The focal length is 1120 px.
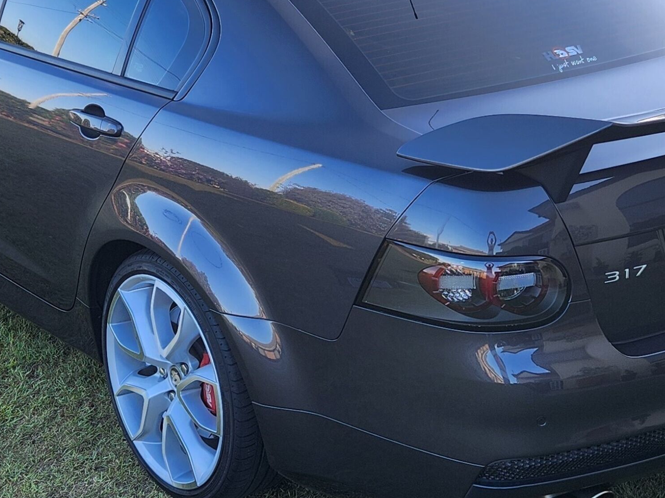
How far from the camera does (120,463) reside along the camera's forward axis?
3.29 metres

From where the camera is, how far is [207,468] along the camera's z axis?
3000 mm

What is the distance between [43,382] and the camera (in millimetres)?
3682

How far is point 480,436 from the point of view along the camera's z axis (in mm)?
2374

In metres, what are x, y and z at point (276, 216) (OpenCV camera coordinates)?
(-0.13, -0.08, 2.59)

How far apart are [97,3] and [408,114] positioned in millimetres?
1156

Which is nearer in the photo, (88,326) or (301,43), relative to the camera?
(301,43)

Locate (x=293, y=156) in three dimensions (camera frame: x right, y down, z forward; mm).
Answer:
(-90, -214, 2587)

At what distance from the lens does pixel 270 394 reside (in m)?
2.69

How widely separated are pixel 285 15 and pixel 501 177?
30.8 inches

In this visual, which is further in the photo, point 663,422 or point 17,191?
point 17,191

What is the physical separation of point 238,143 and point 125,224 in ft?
1.51

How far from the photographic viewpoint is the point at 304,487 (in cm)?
293

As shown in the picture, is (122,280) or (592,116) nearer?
(592,116)

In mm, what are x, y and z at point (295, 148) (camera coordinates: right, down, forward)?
(-86, -234, 2596)

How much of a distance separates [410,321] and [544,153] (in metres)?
0.47

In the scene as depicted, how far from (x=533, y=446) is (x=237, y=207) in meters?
0.88

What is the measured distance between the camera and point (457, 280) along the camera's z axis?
2307mm

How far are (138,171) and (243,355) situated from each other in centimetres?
58

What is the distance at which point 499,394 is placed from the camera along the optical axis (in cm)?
233

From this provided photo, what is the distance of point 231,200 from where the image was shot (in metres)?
2.70
